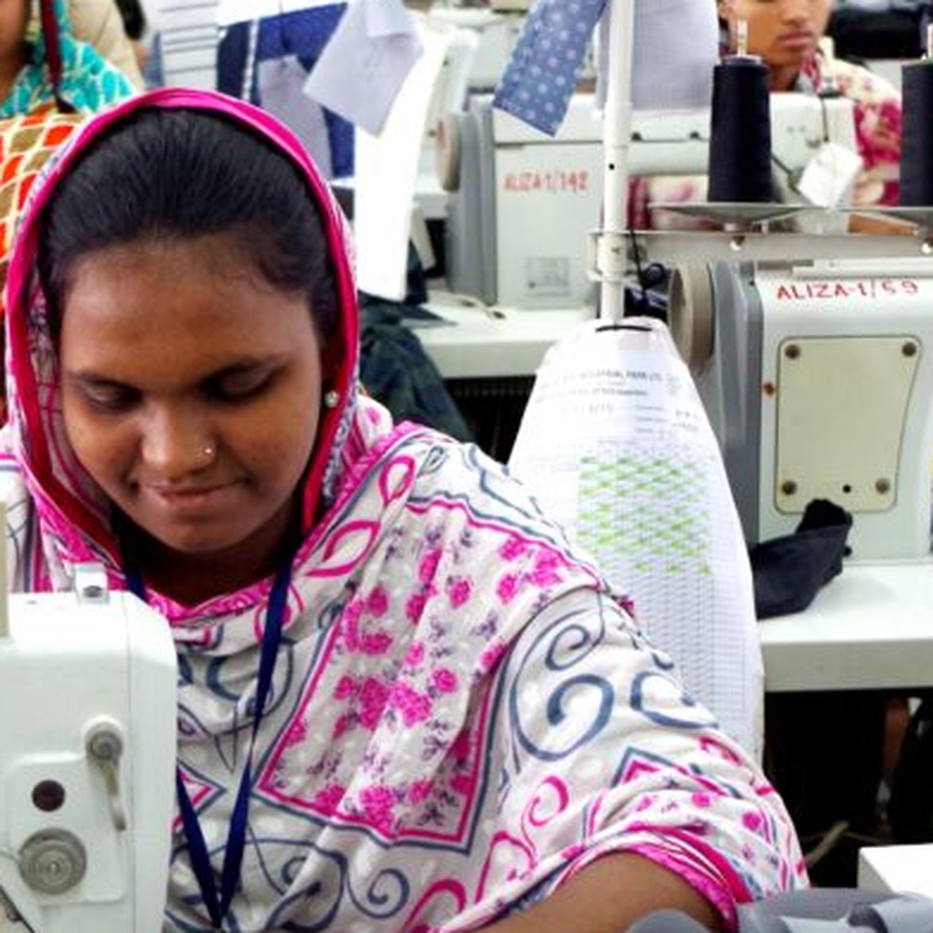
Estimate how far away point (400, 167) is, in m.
3.246
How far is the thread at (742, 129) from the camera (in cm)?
272.3
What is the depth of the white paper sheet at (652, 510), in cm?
208.0
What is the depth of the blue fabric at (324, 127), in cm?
446.9
